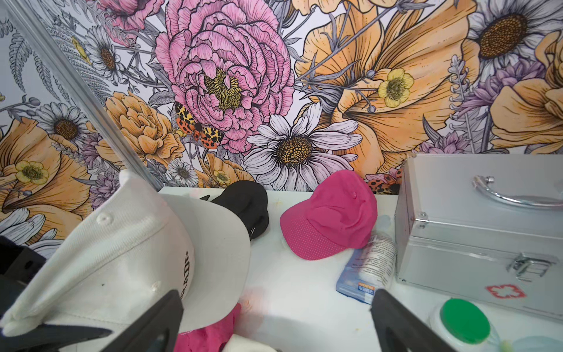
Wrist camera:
If a vertical line through the gripper splits the frame and I delete the piece lacking the green lid, is it the right or left piece that gets deleted?
1) right 2) left
Answer: 2
With respect to the green lid, does a rightward slide of the gripper in the camera image move it away from it or toward it?
1) away from it 2) toward it
Answer: 2
Suppose a cable pulls the green lid and the cap at (327,224) toward the lens at the same speed. Does the green lid arrive first?
1) yes 2) no
Answer: 1
